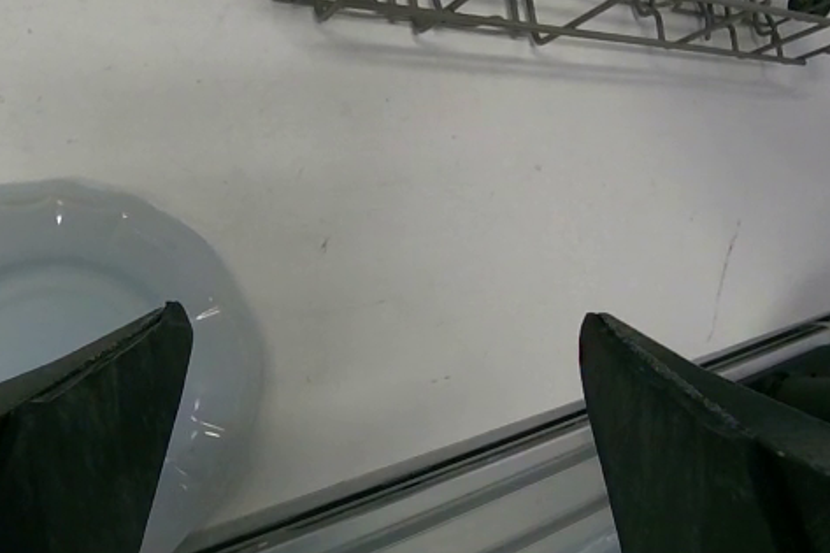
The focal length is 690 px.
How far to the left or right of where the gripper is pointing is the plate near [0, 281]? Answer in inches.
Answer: left: 5.7 inches
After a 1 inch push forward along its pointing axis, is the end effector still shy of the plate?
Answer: yes
